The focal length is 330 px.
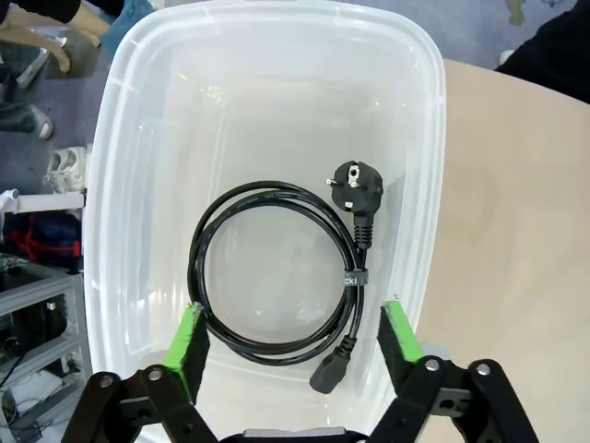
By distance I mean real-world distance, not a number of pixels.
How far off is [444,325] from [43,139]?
187.1cm

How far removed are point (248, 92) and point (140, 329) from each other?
225 millimetres

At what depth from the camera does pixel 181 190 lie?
293mm

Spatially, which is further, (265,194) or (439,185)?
(265,194)

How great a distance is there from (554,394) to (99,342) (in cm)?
46.9

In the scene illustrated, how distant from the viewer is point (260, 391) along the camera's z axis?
1.030 feet

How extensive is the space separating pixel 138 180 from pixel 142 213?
0.094ft

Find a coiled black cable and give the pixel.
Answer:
(277,278)

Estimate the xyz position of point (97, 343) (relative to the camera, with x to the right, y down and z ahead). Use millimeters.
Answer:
(-144, 84, 203)

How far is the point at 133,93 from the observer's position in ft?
0.661

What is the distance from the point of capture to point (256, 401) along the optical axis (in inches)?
12.44

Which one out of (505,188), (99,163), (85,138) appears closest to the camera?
(99,163)

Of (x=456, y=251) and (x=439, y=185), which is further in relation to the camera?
(x=456, y=251)

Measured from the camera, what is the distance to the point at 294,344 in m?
0.271

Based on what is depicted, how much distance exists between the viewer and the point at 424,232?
176mm

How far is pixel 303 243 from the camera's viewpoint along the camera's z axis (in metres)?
0.292

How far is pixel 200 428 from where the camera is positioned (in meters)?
0.072

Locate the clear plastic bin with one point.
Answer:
(433, 185)

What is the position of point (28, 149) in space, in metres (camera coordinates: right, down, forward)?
(-1.445, -0.419, 1.359)
